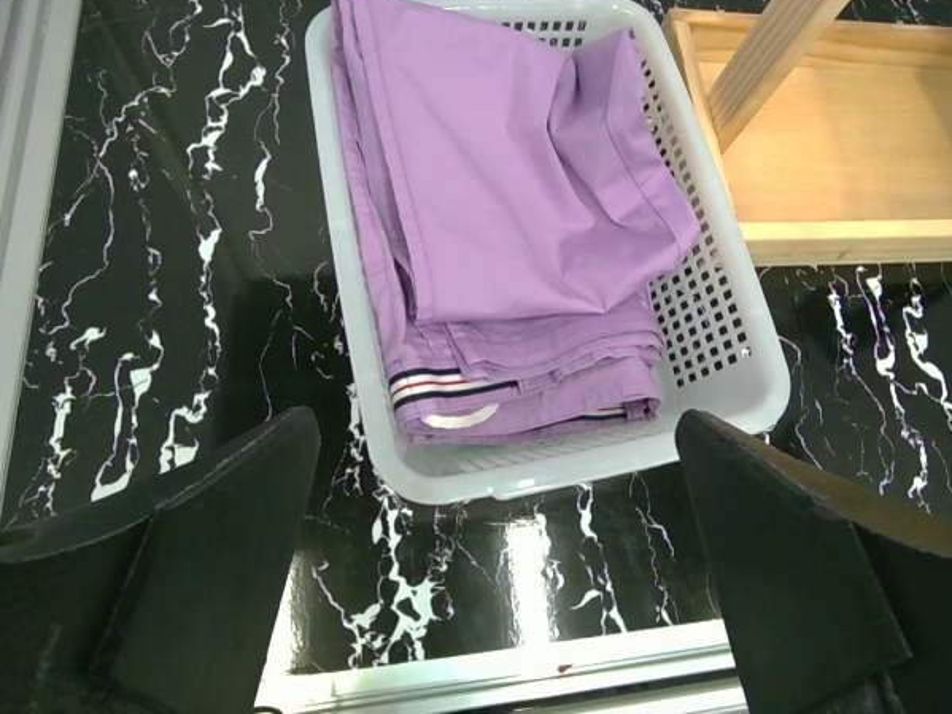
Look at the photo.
Exercise: find the lateral displacement from the fingertips to the basket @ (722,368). Answer in cm. No need to be exact. It comes to 15 centimetres to the right.
How much reach is still needed along the approach axis to get level with the basket (cm)? No need to be exact. 18 centimetres more.
